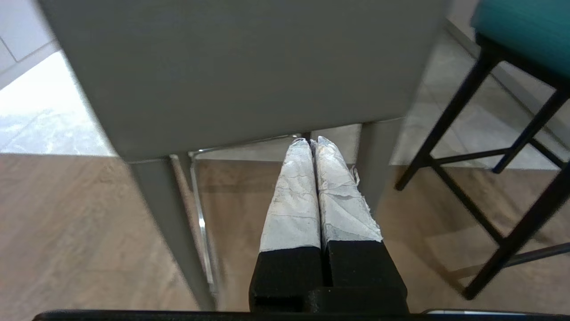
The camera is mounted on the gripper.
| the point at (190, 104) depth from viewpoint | 11.4 in |
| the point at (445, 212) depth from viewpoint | 36.3 in |
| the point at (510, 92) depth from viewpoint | 56.4 in |
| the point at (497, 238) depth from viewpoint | 25.6 in |
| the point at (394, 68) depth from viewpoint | 13.0 in |
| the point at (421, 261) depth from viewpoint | 31.8 in |
